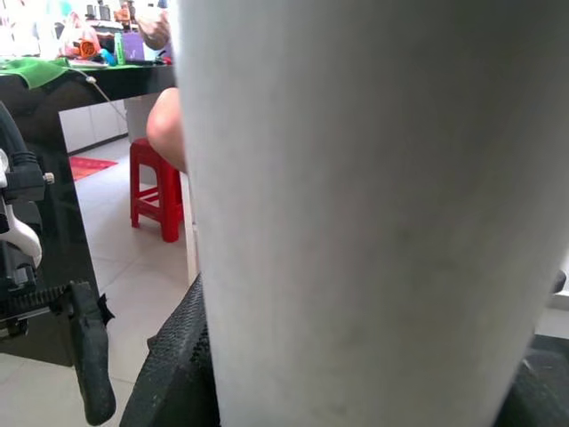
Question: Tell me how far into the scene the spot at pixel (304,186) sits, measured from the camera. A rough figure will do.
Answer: ~47 millimeters

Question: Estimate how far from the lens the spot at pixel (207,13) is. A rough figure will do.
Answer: ~46 millimeters

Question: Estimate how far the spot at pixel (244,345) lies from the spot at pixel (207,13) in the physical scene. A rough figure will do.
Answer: ~50 millimeters

